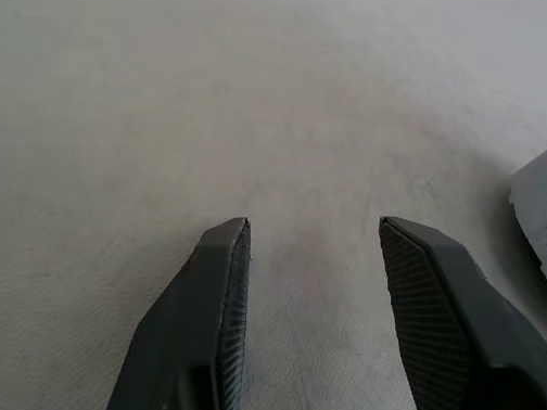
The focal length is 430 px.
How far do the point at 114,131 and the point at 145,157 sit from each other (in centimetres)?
1.1

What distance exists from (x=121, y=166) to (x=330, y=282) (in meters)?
0.062

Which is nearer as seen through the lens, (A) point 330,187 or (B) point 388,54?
(A) point 330,187

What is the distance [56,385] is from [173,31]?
11.3cm

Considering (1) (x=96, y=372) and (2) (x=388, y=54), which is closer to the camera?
(1) (x=96, y=372)

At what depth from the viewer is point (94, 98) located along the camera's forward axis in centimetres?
11.7

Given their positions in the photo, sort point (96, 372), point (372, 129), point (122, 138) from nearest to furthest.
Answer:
point (96, 372) < point (122, 138) < point (372, 129)

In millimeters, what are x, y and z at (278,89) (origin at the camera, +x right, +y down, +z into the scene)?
(2, -41, 149)

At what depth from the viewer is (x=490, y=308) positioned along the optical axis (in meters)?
0.065

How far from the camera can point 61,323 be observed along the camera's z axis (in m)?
0.084

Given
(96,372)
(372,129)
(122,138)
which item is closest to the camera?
(96,372)

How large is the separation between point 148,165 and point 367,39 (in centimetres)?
12.9

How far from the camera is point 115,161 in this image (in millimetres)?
109

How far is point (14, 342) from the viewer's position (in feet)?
0.261

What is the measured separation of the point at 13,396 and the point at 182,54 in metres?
0.107

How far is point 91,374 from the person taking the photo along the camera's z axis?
0.268ft

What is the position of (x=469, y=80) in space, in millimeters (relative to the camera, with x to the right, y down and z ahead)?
(98, -62, 212)

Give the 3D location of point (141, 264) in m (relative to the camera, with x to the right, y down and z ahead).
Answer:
(-0.030, 0.013, 0.097)

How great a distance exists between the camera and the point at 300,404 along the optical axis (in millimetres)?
90

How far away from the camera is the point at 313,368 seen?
96 millimetres

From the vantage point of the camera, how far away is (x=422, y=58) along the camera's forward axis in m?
0.205

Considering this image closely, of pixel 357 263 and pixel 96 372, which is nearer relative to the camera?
pixel 96 372

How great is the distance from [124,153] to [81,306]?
0.042 m
